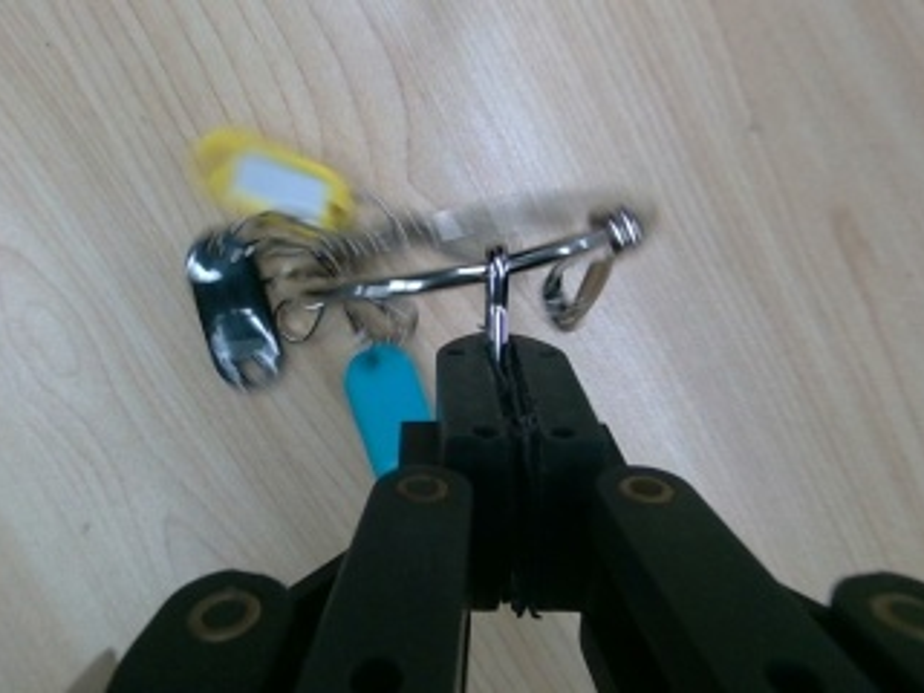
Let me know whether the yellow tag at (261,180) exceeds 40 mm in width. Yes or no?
no
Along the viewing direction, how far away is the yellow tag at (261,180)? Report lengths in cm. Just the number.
18.4
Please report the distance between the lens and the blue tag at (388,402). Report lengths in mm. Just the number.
185
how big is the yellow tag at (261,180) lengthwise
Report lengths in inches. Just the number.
2.0
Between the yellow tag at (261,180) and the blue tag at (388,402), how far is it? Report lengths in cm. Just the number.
7.5
